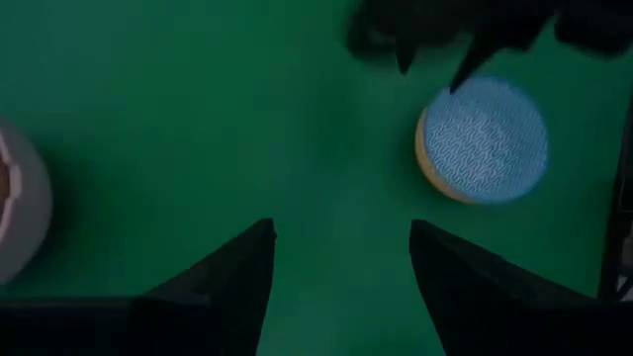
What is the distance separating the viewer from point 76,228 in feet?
0.982

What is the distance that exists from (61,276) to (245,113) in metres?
0.230

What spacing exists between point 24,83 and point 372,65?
0.361m

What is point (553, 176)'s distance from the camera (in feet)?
1.165

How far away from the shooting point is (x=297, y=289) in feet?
1.010

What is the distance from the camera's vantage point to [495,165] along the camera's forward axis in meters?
0.299

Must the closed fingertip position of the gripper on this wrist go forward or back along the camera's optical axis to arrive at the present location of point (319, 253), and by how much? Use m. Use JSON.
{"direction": "forward", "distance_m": 0.207}

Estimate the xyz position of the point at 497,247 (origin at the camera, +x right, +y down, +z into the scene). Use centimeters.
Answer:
(18.7, 7.0, 33.3)

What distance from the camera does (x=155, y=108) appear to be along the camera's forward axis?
328 mm

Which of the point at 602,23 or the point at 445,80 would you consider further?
the point at 445,80

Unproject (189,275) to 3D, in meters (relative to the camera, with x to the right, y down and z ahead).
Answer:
(-0.028, 0.020, 0.068)

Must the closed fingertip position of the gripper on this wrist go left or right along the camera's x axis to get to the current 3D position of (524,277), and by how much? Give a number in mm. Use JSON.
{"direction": "right", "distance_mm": 33}

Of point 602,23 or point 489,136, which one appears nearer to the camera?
point 602,23

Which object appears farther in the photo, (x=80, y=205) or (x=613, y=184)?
(x=613, y=184)

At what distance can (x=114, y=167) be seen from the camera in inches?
12.32

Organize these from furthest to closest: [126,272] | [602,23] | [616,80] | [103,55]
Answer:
[616,80]
[103,55]
[126,272]
[602,23]

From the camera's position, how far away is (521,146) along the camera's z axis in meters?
0.305

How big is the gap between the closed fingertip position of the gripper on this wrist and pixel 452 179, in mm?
210

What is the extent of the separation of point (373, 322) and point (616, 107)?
388 millimetres

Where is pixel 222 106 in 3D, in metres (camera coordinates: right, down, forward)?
(-0.102, -0.078, 0.335)

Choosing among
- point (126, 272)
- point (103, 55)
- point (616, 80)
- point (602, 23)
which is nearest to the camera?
point (602, 23)

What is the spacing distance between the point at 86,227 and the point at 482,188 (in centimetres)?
37.1

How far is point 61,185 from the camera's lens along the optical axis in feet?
1.001

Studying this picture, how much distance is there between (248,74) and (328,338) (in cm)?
28.1

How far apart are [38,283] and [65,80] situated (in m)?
0.199

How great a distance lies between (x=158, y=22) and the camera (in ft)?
1.134

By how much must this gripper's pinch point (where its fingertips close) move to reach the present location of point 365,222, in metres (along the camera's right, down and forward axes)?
(0.037, 0.024, 0.217)
